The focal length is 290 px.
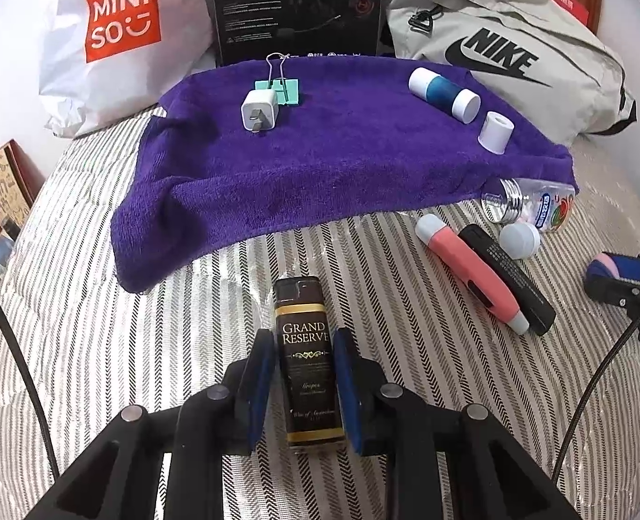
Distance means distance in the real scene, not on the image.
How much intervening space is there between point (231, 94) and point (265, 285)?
21.3cm

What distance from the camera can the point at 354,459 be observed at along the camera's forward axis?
0.10 meters

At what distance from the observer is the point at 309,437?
9.7cm

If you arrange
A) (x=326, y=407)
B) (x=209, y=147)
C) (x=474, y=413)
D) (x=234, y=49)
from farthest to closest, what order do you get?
(x=234, y=49) → (x=209, y=147) → (x=326, y=407) → (x=474, y=413)

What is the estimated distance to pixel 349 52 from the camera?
0.31 meters

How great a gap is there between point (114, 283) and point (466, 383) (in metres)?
0.20

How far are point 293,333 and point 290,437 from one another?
0.04 m

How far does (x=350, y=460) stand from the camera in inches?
3.76

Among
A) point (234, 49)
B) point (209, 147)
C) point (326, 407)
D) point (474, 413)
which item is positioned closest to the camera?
point (474, 413)

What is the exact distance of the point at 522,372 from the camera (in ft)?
0.38

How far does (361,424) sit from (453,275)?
108 mm

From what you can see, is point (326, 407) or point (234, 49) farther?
point (234, 49)

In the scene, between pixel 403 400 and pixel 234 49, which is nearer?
pixel 403 400

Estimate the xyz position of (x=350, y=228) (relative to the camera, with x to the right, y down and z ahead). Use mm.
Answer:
(18, -18, 165)

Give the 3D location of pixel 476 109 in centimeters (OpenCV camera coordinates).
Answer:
(16.5, -15.5, 23.6)

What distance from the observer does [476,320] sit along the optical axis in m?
0.13

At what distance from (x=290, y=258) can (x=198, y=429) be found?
10.4 centimetres

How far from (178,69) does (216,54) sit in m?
0.06

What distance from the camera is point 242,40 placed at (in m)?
0.27

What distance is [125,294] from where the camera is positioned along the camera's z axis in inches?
5.34

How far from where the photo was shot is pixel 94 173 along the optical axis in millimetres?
203

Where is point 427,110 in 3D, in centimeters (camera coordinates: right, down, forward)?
(11.2, -15.4, 25.3)
